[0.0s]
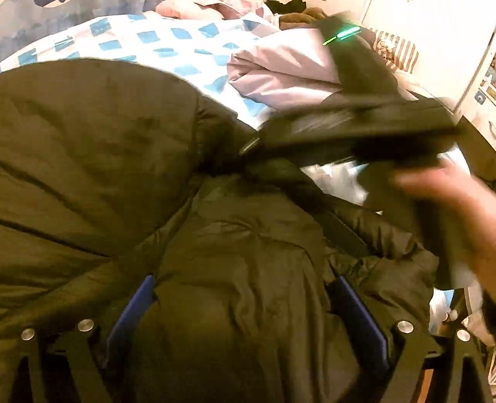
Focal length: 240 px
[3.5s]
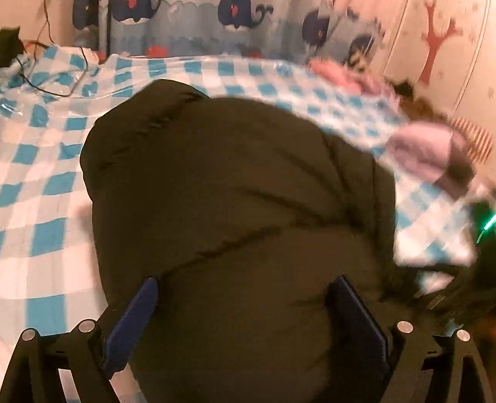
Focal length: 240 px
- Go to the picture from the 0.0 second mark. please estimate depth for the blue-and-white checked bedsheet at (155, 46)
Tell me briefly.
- Estimated at 49.0 cm.
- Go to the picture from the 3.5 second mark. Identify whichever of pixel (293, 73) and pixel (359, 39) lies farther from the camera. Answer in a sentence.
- Pixel (359, 39) sits farther back.
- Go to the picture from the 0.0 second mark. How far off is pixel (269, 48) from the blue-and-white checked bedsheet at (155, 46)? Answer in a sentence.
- They're about 34.6 cm apart.
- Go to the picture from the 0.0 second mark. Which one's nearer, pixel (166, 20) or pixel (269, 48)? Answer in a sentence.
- That's pixel (269, 48).
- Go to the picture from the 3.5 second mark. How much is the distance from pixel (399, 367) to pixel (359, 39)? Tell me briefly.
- Straight line: 162.6 cm.
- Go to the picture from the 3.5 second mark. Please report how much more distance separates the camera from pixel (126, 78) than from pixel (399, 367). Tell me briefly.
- Around 55.9 cm, I think.
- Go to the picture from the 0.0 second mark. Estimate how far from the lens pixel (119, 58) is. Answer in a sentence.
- I'd say 42.3 cm.
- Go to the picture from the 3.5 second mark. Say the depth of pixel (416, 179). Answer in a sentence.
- Pixel (416, 179) sits about 54.6 cm away.
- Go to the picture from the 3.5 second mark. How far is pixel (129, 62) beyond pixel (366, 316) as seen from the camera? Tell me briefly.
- Roughly 57.8 cm.
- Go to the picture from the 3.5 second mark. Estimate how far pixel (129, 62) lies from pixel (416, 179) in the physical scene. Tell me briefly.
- Roughly 98.6 cm.
